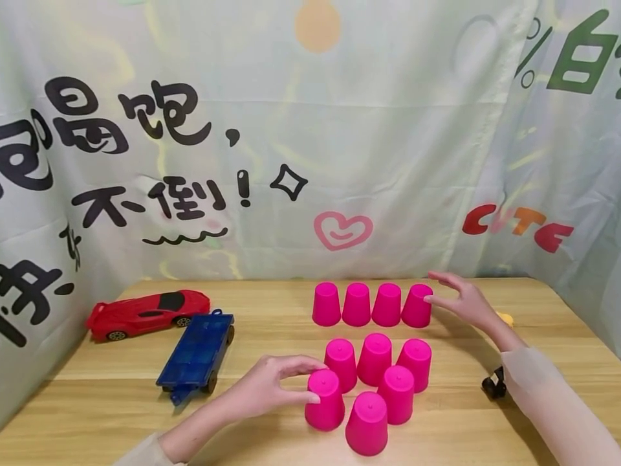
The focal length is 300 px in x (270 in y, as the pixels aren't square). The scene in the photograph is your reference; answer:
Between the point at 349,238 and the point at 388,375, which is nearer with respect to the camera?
the point at 388,375

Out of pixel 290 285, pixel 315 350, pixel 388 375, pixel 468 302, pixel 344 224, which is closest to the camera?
pixel 388 375

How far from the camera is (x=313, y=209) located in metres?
0.611

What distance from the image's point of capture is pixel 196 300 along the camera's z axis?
2.201ft

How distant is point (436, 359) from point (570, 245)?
39.2cm

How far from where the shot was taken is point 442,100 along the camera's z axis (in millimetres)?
476

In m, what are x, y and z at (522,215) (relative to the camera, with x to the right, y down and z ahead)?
(0.468, -0.043, 0.627)

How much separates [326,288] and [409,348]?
0.635 feet

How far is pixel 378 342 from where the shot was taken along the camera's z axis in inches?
18.33

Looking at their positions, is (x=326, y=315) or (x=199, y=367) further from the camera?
(x=326, y=315)

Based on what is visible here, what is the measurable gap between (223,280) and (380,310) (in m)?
0.383

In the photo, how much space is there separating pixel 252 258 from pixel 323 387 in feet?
1.211

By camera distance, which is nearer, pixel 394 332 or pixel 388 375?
pixel 388 375

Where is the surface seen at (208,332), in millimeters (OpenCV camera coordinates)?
(-182, 199, 569)

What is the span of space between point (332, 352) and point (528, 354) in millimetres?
284

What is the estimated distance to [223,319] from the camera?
59.8 cm

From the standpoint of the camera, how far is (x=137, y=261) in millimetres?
740

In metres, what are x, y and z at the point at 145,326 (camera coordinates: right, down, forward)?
(-0.312, 0.198, 0.612)

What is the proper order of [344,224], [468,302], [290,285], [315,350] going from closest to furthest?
[468,302] → [315,350] → [344,224] → [290,285]

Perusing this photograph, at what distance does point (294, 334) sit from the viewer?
599mm

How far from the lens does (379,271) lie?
28.40 inches

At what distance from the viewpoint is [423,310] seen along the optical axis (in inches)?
23.05

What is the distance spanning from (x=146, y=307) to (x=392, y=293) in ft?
1.570
